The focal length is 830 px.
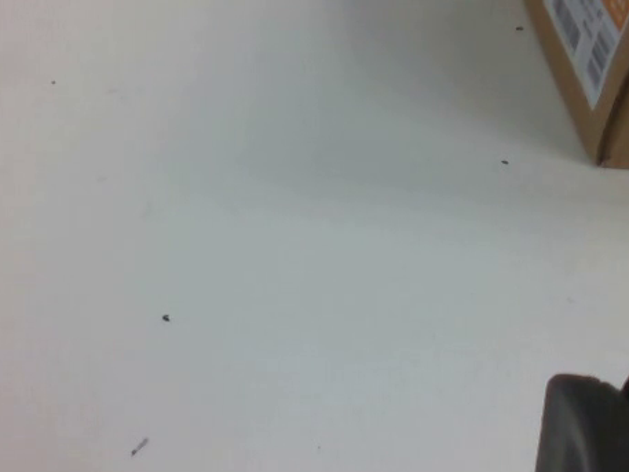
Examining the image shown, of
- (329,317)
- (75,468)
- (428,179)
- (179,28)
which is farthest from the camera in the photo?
(179,28)

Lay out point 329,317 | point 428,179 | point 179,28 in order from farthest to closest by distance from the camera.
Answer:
1. point 179,28
2. point 428,179
3. point 329,317

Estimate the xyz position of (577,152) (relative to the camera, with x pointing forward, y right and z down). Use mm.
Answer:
(382, 118, -38)

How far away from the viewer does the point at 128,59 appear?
41.1 cm

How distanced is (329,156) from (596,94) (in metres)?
0.118

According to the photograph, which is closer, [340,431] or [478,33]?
[340,431]

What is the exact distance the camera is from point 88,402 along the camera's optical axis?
25.8 centimetres

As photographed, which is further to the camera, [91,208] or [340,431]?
[91,208]

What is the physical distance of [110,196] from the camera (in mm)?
334

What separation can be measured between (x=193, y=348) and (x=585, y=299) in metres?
0.145

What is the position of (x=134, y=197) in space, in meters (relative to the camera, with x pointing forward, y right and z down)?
(0.334, -0.072, -0.015)

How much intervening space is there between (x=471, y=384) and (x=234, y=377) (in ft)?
0.257

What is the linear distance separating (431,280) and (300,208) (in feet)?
0.203

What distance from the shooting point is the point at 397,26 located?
45.9cm

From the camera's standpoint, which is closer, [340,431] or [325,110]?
[340,431]

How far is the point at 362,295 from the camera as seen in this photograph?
30.4 centimetres

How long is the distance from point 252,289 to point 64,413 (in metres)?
0.080

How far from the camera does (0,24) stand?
0.427 metres

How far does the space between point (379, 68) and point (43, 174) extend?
0.176 m

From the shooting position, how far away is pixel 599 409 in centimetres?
9.8

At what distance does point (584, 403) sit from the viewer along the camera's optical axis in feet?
0.327

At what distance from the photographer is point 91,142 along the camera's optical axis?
359mm

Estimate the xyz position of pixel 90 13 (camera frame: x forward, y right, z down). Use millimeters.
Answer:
(442, -118, -117)
